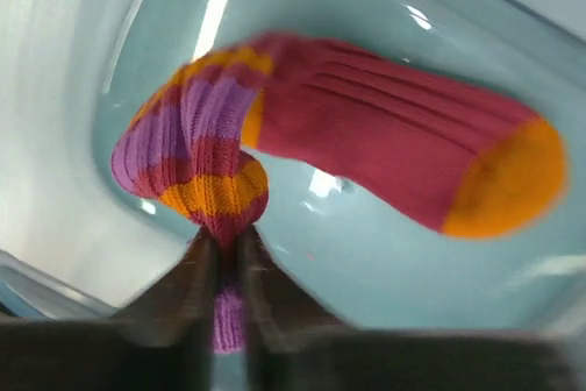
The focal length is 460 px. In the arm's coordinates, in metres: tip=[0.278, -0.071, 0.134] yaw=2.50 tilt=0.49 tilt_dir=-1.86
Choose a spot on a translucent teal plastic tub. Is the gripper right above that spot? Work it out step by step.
Translucent teal plastic tub: pixel (20, 121)
Spot straight below the gripper: (267, 137)
Offset right in the picture ≈ -0.160 m
Offset up in the picture ≈ -0.008 m, ignoring height (the point only appears above the landing spot because of the viewpoint)
Picture right, in the arm's axes = (cos(yaw), sin(yaw)) = (cos(2.50), sin(2.50)) = (-0.801, 0.598)
Picture up, in the arm's axes = (-sin(yaw), cos(yaw)) = (-0.598, -0.801)
Move = offset right × picture right + offset up × picture up = -0.160 × (-0.801, 0.598) + (-0.008) × (-0.598, -0.801) = (0.133, -0.089) m
Goal = tip + move = (0.278, -0.071) + (0.133, -0.089) = (0.411, -0.160) m
Distance to move = √(0.133² + (-0.089)²) = 0.160 m
Lined up (within 0.02 m)? 0.160 ≥ 0.02, so no
